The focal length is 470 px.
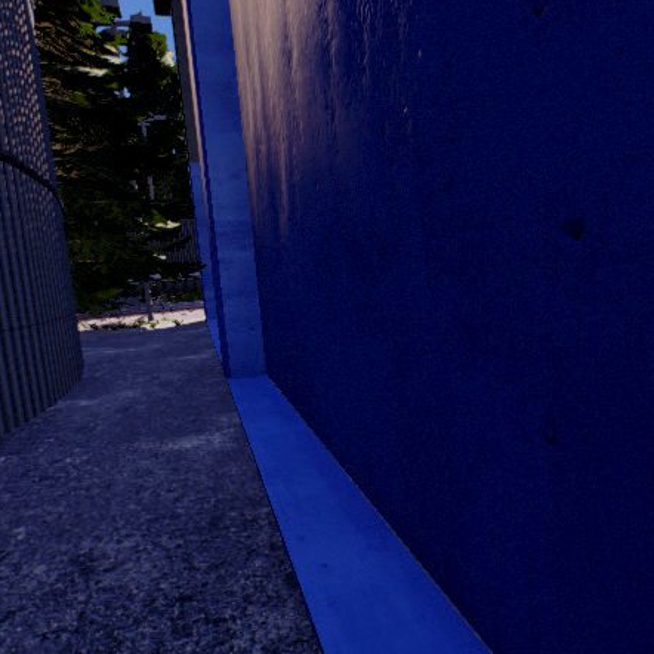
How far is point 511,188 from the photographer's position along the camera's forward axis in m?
1.19

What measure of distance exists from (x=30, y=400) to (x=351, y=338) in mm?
4187

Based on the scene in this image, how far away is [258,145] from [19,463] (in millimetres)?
3541

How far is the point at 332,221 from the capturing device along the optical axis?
264 cm

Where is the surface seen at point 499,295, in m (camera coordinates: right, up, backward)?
(0.46, 0.08, -1.27)

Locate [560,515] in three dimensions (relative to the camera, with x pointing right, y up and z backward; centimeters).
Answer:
(56, -45, -114)

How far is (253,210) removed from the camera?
5553 mm

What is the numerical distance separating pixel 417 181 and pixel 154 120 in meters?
26.7

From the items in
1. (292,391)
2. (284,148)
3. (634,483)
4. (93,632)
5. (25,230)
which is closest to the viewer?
(634,483)

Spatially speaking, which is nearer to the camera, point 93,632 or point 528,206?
point 528,206

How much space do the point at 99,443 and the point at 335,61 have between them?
3471mm

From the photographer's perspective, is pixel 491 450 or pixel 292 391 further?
pixel 292 391

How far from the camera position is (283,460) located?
320 centimetres

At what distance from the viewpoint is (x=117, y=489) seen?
120 inches

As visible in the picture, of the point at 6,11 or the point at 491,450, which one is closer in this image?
the point at 491,450

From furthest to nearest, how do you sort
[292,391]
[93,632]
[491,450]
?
[292,391] → [93,632] → [491,450]

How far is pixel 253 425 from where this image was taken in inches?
159

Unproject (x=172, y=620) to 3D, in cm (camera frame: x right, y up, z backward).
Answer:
(-60, -114, -181)

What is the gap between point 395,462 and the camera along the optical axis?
2111mm

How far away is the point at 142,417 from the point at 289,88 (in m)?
3.32

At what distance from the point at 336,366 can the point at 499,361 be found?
5.32ft

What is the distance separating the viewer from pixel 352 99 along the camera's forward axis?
7.03 feet

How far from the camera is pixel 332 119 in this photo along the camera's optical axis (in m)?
2.45
